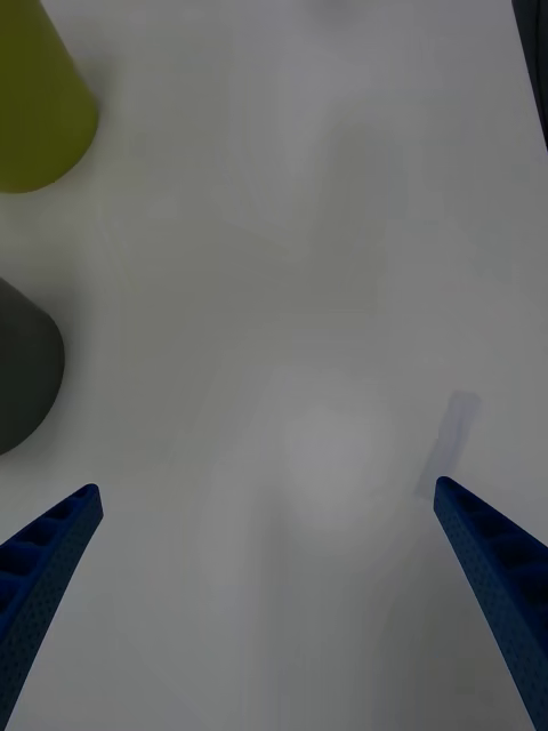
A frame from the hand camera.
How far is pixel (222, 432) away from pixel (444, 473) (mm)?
172
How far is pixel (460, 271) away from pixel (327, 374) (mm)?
139
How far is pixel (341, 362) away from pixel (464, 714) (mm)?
241
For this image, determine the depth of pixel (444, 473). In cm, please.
32.1
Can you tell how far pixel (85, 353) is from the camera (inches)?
16.4
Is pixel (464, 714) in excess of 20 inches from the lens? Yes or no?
no
